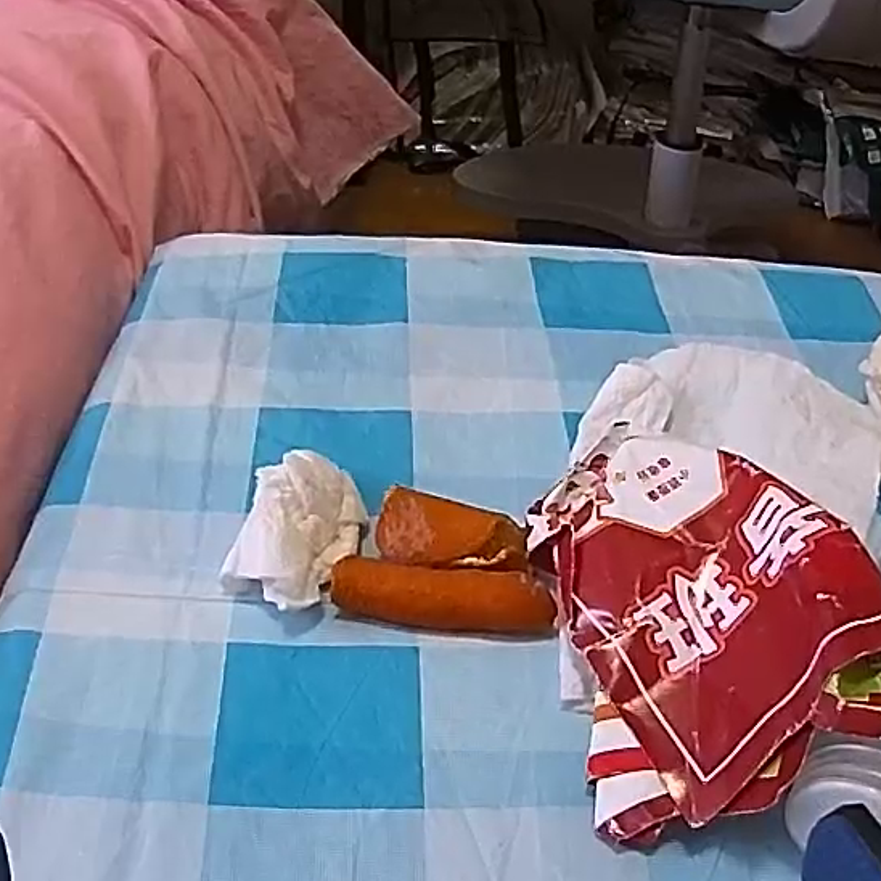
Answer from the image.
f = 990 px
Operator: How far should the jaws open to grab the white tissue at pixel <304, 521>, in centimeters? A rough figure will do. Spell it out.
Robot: three centimetres
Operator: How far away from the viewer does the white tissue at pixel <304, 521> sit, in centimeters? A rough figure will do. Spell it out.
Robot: thirty centimetres
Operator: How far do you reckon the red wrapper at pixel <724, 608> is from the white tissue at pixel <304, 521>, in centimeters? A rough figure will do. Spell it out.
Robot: thirteen centimetres
